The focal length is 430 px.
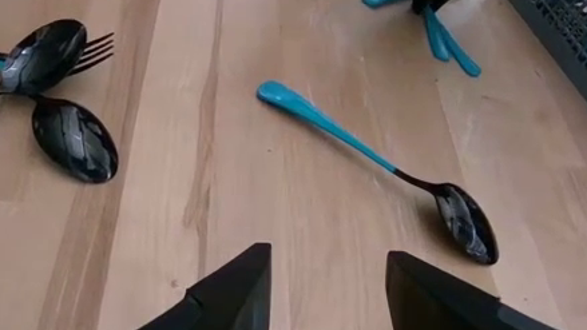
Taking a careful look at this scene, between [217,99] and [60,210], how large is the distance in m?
0.120

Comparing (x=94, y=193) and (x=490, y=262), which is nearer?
(x=94, y=193)

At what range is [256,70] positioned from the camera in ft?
1.043

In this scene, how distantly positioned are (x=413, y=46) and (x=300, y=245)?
0.783 ft

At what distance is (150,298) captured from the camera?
0.208 m

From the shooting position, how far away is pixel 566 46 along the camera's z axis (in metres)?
0.455

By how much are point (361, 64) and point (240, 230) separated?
0.612ft

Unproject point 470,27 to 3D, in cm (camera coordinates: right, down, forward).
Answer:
(18.1, -14.1, 44.9)

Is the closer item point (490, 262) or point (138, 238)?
point (138, 238)

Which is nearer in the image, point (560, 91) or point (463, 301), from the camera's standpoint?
point (463, 301)

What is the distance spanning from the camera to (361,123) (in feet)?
1.054

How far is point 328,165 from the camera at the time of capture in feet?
0.950

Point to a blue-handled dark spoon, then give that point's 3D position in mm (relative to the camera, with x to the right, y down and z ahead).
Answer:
[387, 170], at (63, 4, 293)

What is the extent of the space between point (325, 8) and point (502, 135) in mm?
187

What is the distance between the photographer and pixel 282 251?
24.5 centimetres

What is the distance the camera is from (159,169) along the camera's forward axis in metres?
0.249

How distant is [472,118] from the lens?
36.7 centimetres

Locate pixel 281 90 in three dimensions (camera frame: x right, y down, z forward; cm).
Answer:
(-0.8, -5.2, 30.3)
